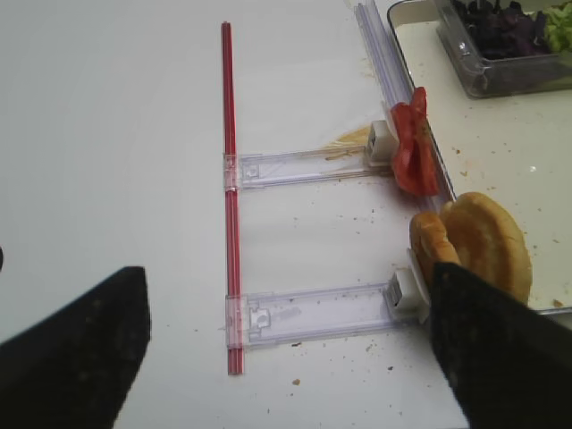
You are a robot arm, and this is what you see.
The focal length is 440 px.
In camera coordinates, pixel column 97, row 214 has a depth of 38.9 centimetres.
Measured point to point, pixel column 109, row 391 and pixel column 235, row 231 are 27.7 centimetres apart.
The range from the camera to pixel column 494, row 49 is 45.0 centimetres.
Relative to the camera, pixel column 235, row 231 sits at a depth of 37.4 centimetres.
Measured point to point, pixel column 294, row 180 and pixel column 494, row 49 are 25.0 centimetres apart.
